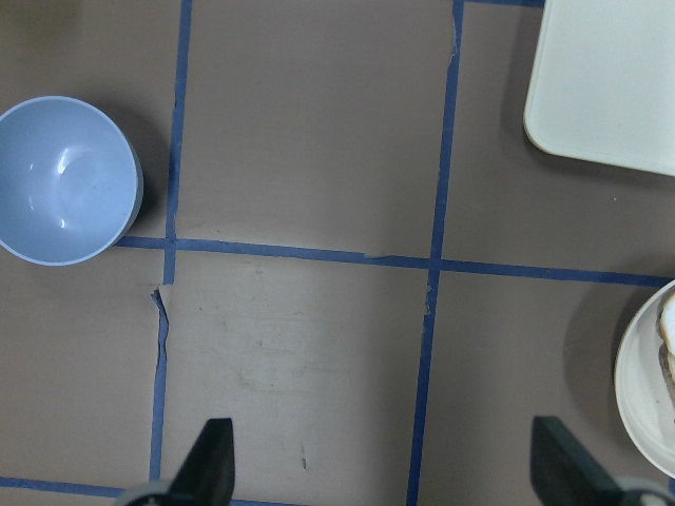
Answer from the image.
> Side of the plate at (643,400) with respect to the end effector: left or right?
right
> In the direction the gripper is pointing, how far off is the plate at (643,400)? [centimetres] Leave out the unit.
27.0
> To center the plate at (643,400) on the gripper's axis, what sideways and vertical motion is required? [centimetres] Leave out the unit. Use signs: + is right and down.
25.8, 10.4
